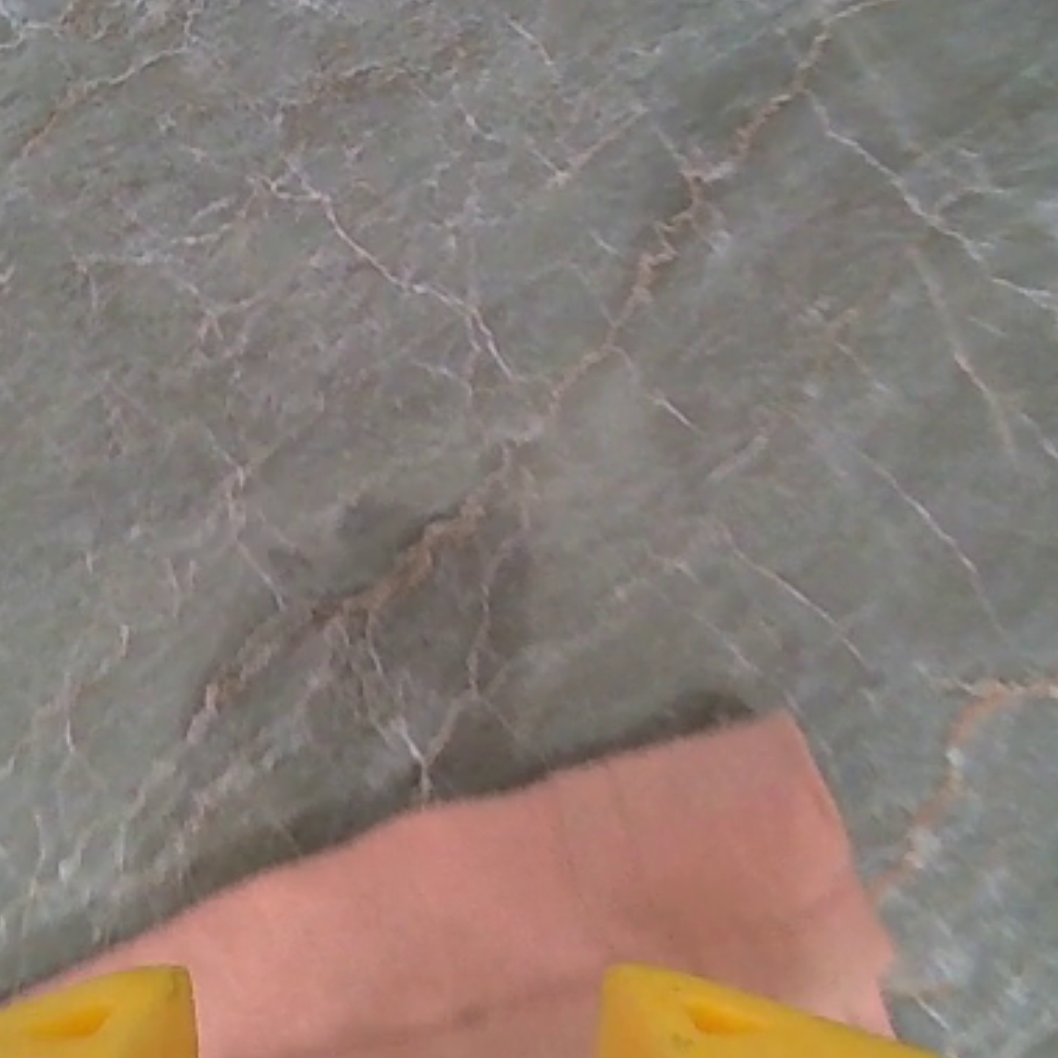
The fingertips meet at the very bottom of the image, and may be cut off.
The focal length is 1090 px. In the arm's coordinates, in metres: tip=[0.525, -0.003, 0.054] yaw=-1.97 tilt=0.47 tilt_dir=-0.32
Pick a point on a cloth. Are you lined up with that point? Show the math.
Cloth: at (395, 989)
Where the gripper would land: (405, 916)
Offset right in the image ≈ -0.001 m
Offset up in the image ≈ -0.008 m
Image right, in the arm's axes = (cos(yaw), sin(yaw)) = (cos(-1.97), sin(-1.97)) = (-0.389, -0.921)
Image up, in the arm's axes = (-sin(yaw), cos(yaw)) = (0.921, -0.389)
Move = offset right * image right + offset up * image up = -0.001 * (-0.389, -0.921) + (-0.008) * (0.921, -0.389) = (-0.007, 0.004) m
Goal = tip + move = (0.525, -0.003) + (-0.007, 0.004) = (0.518, 0.001) m
Distance to move = sqrt((-0.007)^2 + 0.004^2) = 0.008 m
Lined up (within 0.02 m)? 0.008 < 0.02, so yes
